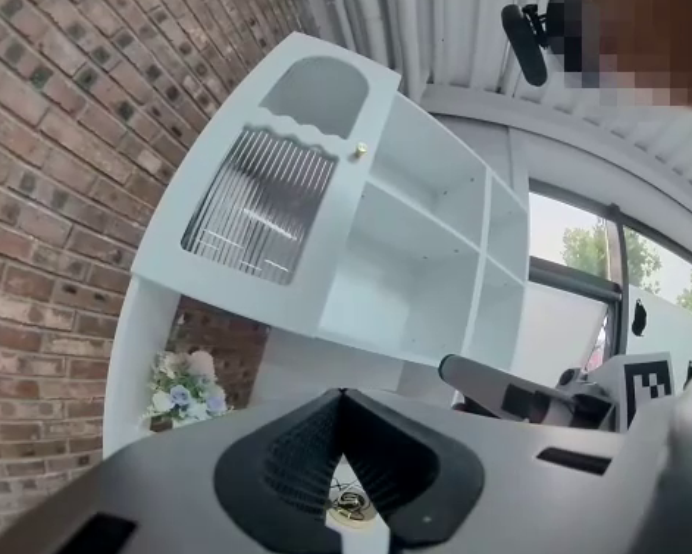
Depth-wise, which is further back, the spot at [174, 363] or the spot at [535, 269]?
spot at [535, 269]
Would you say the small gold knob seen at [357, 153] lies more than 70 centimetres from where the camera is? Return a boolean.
False
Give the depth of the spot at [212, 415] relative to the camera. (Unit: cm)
39.7
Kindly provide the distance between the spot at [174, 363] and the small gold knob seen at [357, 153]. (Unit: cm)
58.0
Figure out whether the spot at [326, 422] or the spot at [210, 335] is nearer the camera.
spot at [326, 422]
